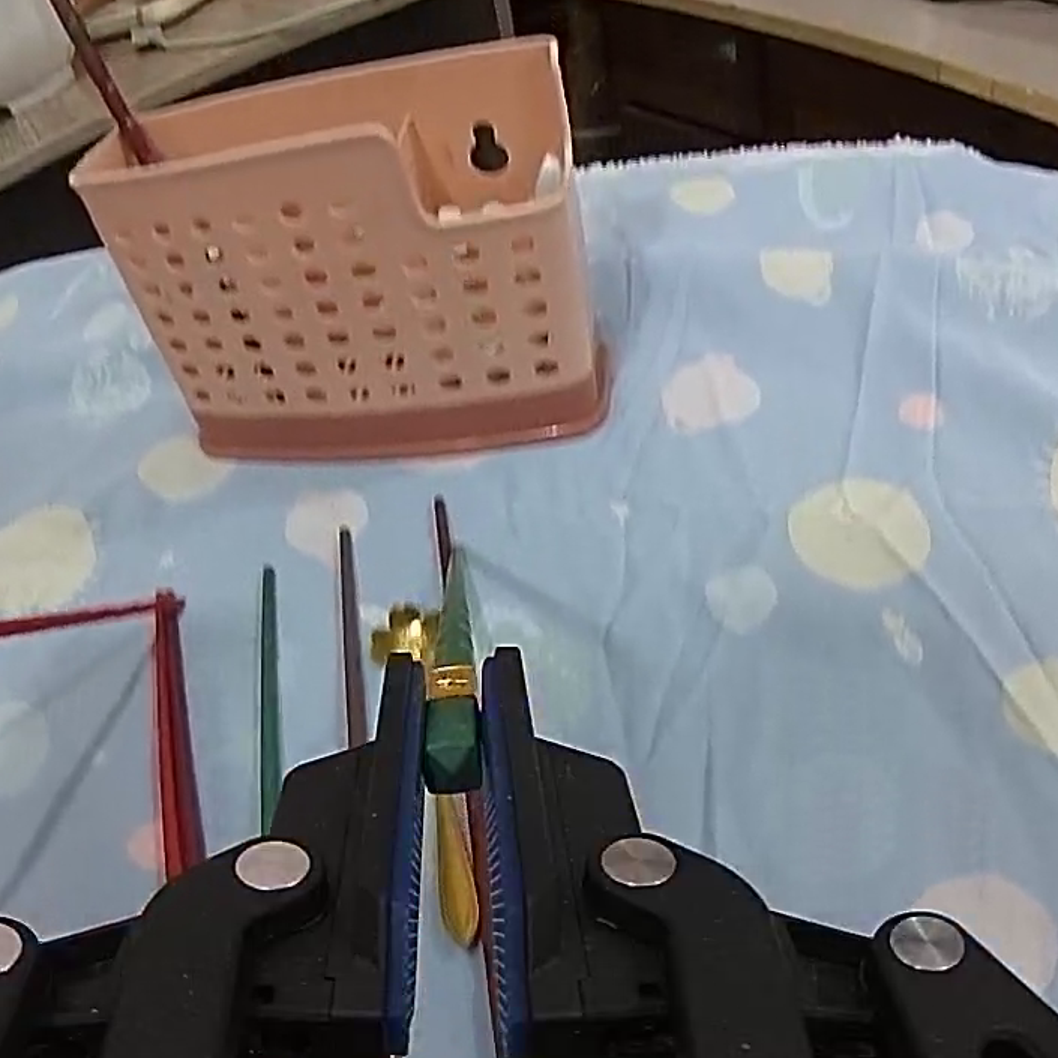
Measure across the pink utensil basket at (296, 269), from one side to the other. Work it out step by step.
True span ~ 16.1 cm
Edges: (308, 77), (370, 458)
Span in pixels = sqrt((370 - 308)**2 + (458 - 77)**2) = 386 px
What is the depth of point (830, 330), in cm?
37.6
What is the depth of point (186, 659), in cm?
33.6
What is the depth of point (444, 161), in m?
0.362
